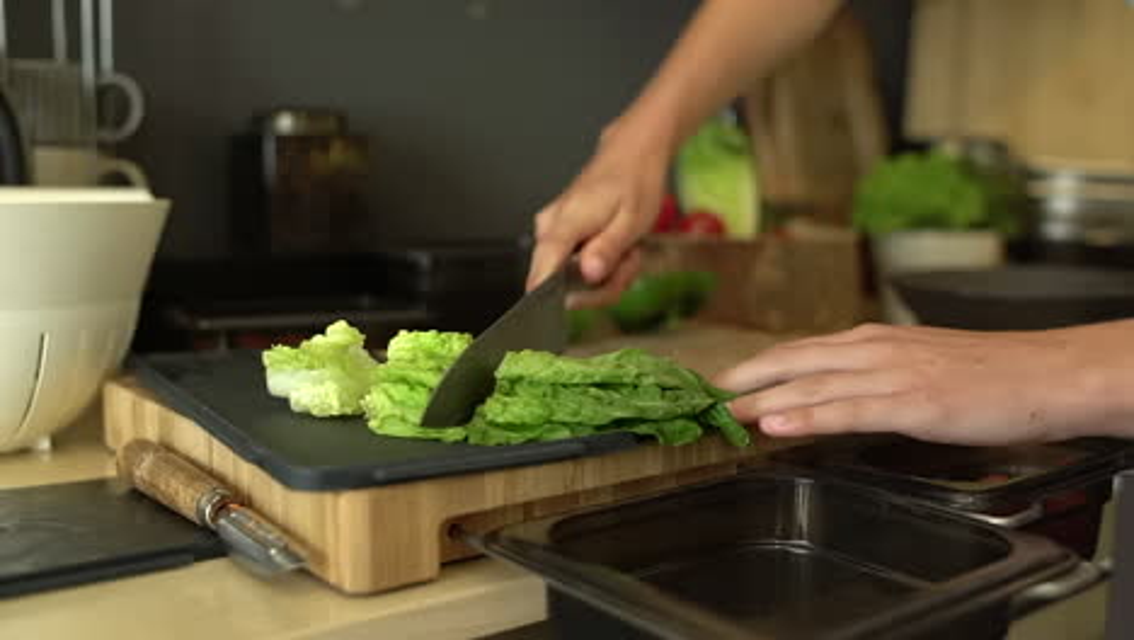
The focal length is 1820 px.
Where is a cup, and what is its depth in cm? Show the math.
Location: (83, 168)
Opposite edges: (32, 163), (144, 175)
Apparent size = sqrt((144 - 32)**2 + (175 - 163)**2) = 113 px
Physical size ~ 9.6 cm
Depth = focal length * physical size / apparent size = 1820 * 9.6 / 113 = 154.6 cm
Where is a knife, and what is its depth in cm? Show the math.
Location: (209, 507)
Opposite edges: (122, 447), (299, 568)
Apparent size = sqrt((299 - 122)**2 + (568 - 447)**2) = 214 px
Physical size ~ 12.6 cm
Depth = focal length * physical size / apparent size = 1820 * 12.6 / 214 = 107.2 cm
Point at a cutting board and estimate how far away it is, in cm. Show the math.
Location: (415, 500)
Opposite edges: (110, 442), (798, 442)
Apparent size = 798 - 110 = 688 px
Physical size ~ 39.4 cm
Depth = focal length * physical size / apparent size = 1820 * 39.4 / 688 = 104.2 cm
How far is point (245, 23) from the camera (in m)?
1.861
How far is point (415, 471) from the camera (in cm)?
101.2
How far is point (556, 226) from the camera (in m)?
1.430
